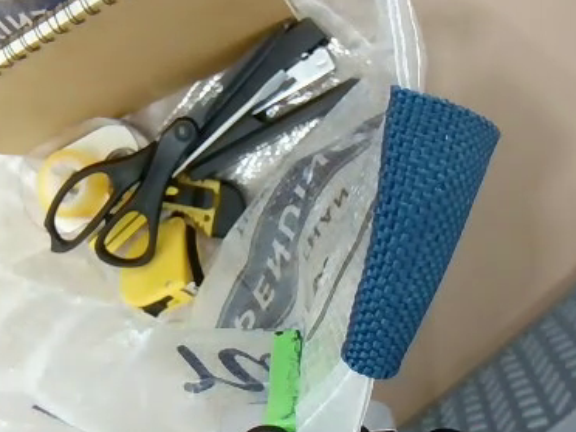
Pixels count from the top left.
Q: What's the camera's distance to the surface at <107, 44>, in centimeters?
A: approx. 24.6 cm
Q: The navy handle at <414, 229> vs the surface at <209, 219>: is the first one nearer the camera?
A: yes
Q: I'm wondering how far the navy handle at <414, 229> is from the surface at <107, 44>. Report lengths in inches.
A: approx. 7.9 in
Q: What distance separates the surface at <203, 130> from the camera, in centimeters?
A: approx. 31.6 cm
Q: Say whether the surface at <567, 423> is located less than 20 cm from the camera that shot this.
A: no
